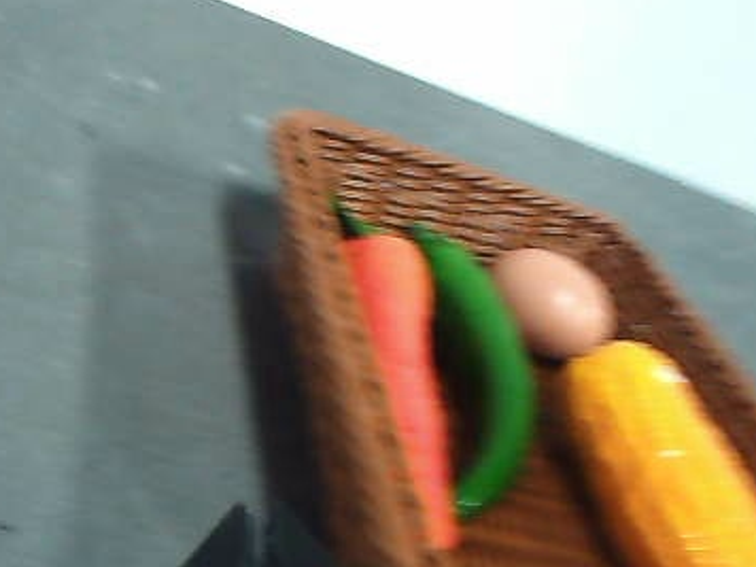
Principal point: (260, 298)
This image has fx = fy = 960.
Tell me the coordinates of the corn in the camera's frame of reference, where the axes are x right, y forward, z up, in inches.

5.5, 12.4, -2.9

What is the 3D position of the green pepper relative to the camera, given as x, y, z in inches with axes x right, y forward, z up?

3.4, 14.4, -1.0

